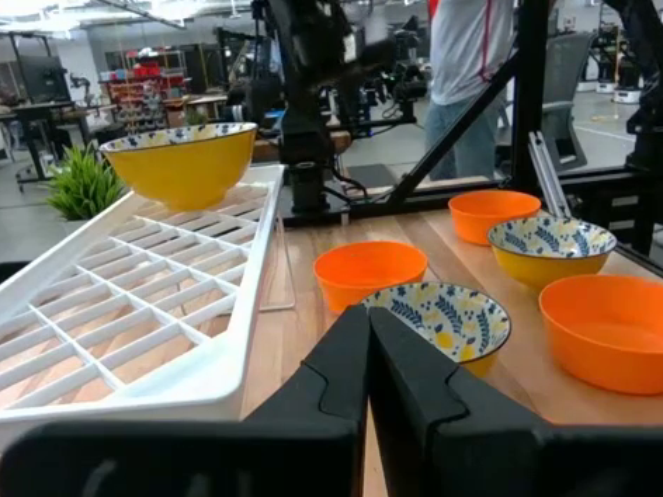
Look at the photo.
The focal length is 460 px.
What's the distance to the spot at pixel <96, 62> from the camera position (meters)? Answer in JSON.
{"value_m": 4.327}
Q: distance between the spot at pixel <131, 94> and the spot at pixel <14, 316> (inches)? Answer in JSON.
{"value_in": 182.8}
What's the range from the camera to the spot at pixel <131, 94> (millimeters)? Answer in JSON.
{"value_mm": 4270}
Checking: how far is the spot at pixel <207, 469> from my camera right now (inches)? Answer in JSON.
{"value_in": 1.4}
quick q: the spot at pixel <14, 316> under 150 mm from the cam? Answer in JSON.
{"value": false}
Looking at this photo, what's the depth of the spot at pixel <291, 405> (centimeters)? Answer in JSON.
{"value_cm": 6.1}
